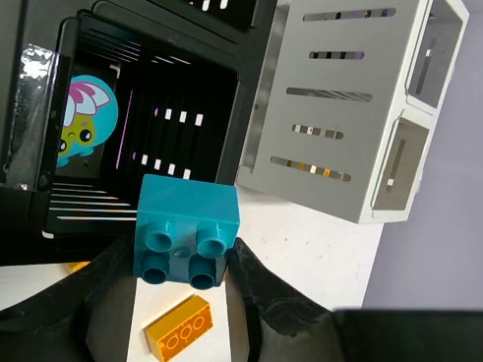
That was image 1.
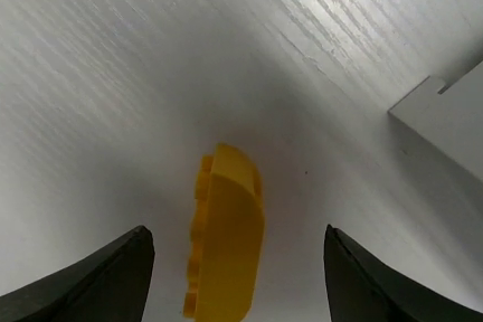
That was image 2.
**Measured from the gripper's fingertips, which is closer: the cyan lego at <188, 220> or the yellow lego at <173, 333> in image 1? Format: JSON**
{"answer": "cyan lego"}

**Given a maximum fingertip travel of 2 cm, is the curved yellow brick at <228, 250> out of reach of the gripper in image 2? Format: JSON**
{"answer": false}

